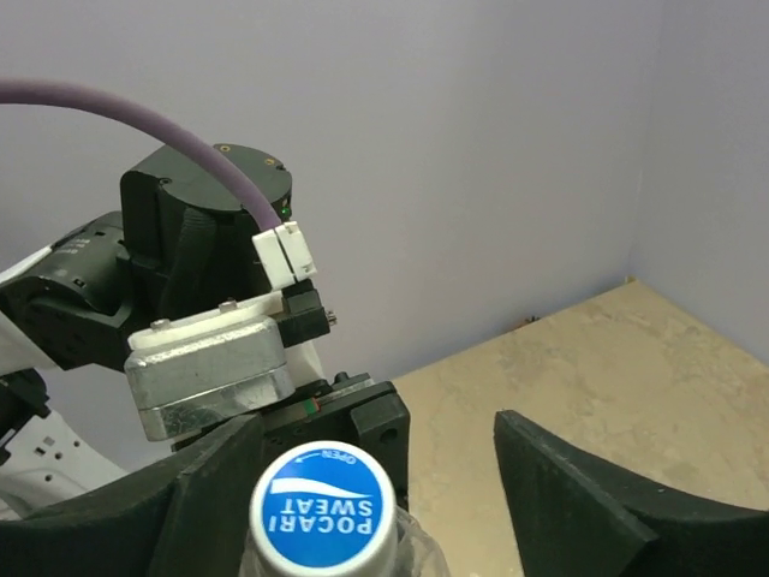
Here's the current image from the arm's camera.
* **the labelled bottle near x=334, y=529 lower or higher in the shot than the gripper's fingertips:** lower
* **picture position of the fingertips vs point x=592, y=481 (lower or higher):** higher
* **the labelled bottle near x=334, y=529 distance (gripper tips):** 5 centimetres
